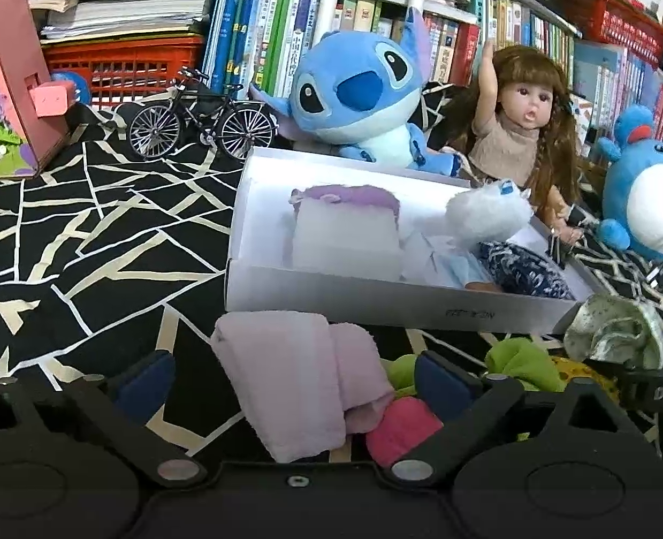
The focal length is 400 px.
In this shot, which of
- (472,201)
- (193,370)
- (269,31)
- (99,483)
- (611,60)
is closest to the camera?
(99,483)

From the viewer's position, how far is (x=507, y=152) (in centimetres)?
46.2

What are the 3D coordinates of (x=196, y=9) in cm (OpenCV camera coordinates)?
(-15.1, -30.3, 37.3)

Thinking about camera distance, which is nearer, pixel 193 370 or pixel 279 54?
pixel 193 370

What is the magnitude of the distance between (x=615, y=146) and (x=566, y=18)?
0.24m

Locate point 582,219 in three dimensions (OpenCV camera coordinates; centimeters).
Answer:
(38.8, -7.3, 52.4)

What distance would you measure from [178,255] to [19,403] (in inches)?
8.15

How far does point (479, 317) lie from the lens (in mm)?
251

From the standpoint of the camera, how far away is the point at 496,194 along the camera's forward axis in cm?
30.2

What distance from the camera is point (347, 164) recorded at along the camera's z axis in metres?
0.41

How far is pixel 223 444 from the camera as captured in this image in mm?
157

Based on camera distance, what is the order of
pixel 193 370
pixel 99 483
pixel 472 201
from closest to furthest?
pixel 99 483, pixel 193 370, pixel 472 201

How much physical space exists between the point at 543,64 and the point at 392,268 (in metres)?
0.37

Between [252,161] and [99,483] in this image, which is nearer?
[99,483]

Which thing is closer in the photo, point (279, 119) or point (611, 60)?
point (279, 119)

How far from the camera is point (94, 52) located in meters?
0.38

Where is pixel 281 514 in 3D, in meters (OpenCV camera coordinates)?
(-0.006, 0.035, 0.049)

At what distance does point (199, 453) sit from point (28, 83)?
42.1cm

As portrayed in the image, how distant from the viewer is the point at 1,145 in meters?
0.30

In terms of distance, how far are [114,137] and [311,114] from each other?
0.814ft

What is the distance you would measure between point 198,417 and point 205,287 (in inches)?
3.78

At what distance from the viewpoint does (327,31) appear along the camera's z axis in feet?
1.42

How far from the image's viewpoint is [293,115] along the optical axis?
1.388 ft
